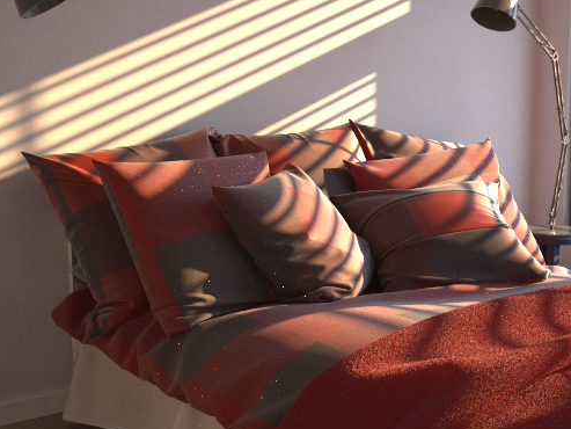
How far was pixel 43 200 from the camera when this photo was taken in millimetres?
3719

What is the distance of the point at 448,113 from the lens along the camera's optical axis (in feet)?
15.7

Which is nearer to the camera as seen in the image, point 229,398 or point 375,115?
point 229,398

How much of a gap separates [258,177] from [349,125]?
696 mm

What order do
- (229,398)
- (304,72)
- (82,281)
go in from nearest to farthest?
(229,398)
(82,281)
(304,72)

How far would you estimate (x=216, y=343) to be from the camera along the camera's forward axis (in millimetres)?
3034

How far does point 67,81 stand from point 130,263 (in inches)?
29.8

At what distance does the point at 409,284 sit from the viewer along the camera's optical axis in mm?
3418

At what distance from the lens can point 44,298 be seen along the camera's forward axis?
377 centimetres

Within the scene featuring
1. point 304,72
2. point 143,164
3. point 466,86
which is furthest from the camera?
point 466,86

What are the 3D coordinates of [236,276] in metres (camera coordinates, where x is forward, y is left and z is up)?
(3.29, 0.15, -0.20)

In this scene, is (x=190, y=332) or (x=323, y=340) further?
(x=190, y=332)

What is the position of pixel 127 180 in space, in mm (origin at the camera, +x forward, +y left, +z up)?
(3275, 492, 107)

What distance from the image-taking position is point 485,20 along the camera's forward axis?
4241mm

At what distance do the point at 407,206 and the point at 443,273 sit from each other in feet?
1.03

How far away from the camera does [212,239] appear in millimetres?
3296

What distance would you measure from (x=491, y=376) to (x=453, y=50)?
2764 mm

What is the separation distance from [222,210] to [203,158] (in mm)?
484

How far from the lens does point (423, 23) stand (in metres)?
4.64

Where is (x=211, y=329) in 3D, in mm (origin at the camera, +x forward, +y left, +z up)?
(3118, 222, -348)

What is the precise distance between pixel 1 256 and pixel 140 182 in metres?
0.69

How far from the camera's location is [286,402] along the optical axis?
8.71 feet

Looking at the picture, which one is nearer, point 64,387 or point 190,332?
point 190,332
